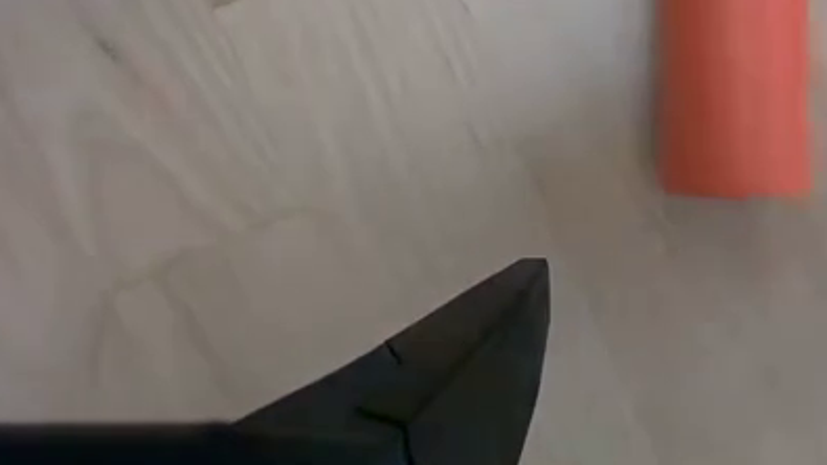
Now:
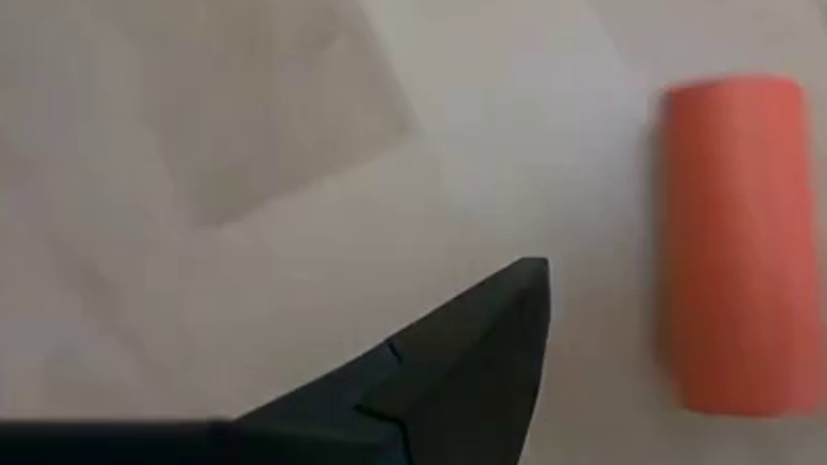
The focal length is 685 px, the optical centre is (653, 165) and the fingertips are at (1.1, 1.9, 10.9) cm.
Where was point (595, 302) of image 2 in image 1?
[589, 102]
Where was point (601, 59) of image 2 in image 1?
out of view
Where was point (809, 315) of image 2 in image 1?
[792, 111]
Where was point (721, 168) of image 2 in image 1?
out of view
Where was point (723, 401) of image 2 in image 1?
[706, 185]
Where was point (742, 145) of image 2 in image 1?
out of view
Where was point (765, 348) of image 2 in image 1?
[748, 137]
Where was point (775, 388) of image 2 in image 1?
[758, 174]
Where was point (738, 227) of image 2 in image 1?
[727, 21]
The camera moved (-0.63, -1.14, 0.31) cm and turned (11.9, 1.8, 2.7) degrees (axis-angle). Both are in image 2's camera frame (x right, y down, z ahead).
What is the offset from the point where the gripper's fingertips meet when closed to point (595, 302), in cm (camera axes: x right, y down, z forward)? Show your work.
Same point in image 1: (589, 102)
Lens distortion: small
Without the rotation = (589, 102) rotated by (-11.9, -1.8, -2.7) degrees = (567, 248)
Shift in y = 248 - 302 = -54 px
Pixels from centre = 248 - 165 = 83 px
Depth = (focal length * move down - pixels from centre * move ahead) / shift = (685 * (-1.14) - 83 * 0.31) / (-54) = (-780.9 - 25.73) / (-54) = -806.63 / (-54) = 14.9 cm
Right of the camera = (x - centre x) * depth / focal length = (595 - 653) * 14.9 / 685 = -1.3 cm
Down from the camera = (y - centre y) * depth / focal length = (302 - 165) * 14.9 / 685 = 3.0 cm
Offset = (right, down, depth) - fingertips = (-1.3, 3.0, 14.9) - (1.1, 1.9, 10.9) = (-2.4, 1.1, 4.0) cm
Would the fingertips close on that exact spot? no
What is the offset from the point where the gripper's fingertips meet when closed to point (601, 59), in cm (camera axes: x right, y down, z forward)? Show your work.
Same point in image 1: out of view, so can't triangulate
Estimated depth ~ 15.1 cm
Right of the camera = (x - centre x) * depth / focal length = (601 - 653) * 15.1 / 685 = -1.1 cm
Down from the camera = (y - centre y) * depth / focal length = (59 - 165) * 15.1 / 685 = -2.3 cm
Offset = (right, down, depth) - fingertips = (-1.1, -2.3, 15.1) - (1.1, 1.9, 10.9) = (-2.2, -4.2, 4.2) cm
Would the fingertips close on that exact spot? no
